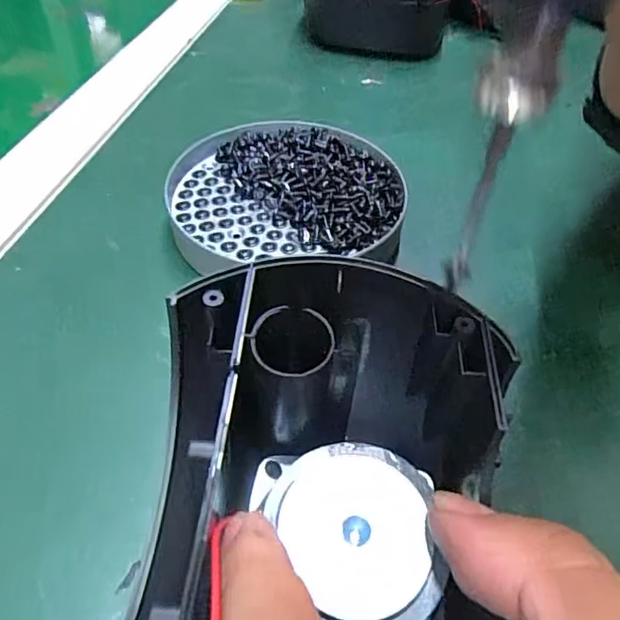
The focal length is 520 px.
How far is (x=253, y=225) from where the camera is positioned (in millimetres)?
242

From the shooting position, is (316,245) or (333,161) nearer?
(316,245)

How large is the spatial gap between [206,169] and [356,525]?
0.675ft

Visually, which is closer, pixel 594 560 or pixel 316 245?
pixel 594 560

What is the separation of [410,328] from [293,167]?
5.08 inches

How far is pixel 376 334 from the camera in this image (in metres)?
0.16

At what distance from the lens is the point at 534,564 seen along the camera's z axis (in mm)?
95

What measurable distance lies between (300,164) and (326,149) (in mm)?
19

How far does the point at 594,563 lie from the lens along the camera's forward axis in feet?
0.31

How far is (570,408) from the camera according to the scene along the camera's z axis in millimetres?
205

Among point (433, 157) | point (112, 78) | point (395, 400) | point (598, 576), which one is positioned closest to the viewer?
point (598, 576)

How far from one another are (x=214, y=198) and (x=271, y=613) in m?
0.20

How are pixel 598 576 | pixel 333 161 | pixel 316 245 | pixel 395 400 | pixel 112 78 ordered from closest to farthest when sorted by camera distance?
pixel 598 576 < pixel 395 400 < pixel 316 245 < pixel 333 161 < pixel 112 78

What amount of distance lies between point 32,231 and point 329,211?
0.14 metres

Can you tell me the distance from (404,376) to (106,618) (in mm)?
110

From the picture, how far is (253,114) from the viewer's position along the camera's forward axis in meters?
0.34

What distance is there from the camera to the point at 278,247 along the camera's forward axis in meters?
0.23

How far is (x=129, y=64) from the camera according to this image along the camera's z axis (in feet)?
1.24

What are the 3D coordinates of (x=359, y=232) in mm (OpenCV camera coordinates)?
(23, -35, 233)

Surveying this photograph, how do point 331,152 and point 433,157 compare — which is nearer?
point 331,152

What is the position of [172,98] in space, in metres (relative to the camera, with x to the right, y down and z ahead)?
(-0.087, -0.135, 0.336)

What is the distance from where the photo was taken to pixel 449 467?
0.15 meters

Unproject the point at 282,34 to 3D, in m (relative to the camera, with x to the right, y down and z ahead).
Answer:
(-0.021, -0.220, 0.413)
